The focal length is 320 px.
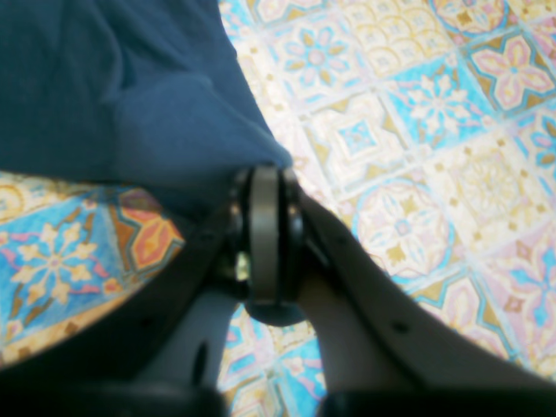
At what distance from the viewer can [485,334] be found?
0.827 ft

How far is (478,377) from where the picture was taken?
1.87 inches

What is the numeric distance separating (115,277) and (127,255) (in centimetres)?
1.8

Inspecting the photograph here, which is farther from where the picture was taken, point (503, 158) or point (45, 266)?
point (503, 158)

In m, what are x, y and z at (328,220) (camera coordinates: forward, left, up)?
(0.092, -0.014, -0.003)

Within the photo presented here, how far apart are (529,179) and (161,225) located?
32.5 cm

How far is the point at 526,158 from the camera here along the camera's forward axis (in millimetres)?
296

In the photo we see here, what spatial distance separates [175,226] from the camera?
25.3 cm

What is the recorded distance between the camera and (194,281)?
0.069 m

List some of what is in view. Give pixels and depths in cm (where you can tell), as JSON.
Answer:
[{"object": "table", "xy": [451, 145], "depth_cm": 29.3}, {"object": "t-shirt", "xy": [74, 99]}]

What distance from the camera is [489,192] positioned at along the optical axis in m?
0.284

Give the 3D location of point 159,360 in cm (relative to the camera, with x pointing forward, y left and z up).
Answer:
(5.1, 1.9, -2.5)

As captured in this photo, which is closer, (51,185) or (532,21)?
(51,185)

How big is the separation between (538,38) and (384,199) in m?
0.256

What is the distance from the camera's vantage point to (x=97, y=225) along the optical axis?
0.248 m

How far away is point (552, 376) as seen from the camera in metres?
0.249

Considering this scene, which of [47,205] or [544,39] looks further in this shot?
[544,39]

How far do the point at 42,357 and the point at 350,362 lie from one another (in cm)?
5.7
